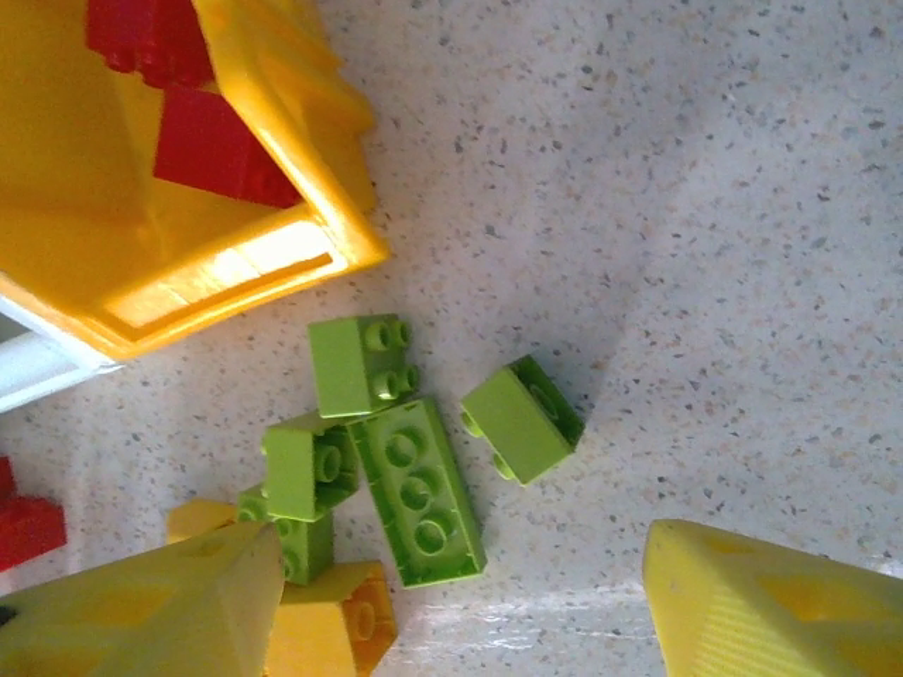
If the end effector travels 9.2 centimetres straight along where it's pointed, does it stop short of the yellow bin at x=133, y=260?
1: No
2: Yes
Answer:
2
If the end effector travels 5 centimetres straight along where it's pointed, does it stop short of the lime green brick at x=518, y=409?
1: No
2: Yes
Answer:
2
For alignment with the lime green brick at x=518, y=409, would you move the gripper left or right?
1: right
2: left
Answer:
1
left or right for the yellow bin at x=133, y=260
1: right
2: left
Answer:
2
